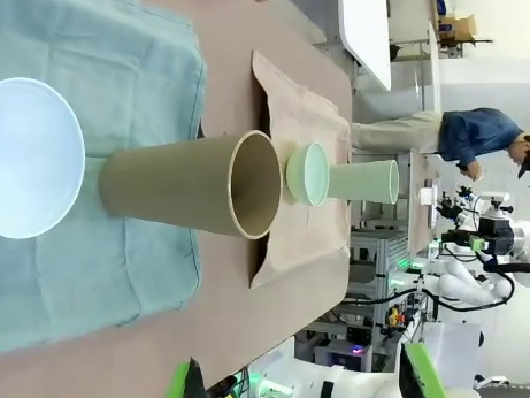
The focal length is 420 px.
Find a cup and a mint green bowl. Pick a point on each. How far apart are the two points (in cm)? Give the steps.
Cup: at (210, 183), depth ≈ 31.6 cm
Mint green bowl: at (308, 168), depth ≈ 75.8 cm
Gap in the image plane ≈ 12.5 cm
Depth gap = 75.8 - 31.6 = 44.2 cm
Straight-line distance = √(gap in the image plane² + depth gap²) = √(12.5² + 44.2²) = 45.9 cm
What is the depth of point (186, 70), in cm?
49.4
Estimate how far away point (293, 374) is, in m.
0.99
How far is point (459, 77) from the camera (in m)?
3.49
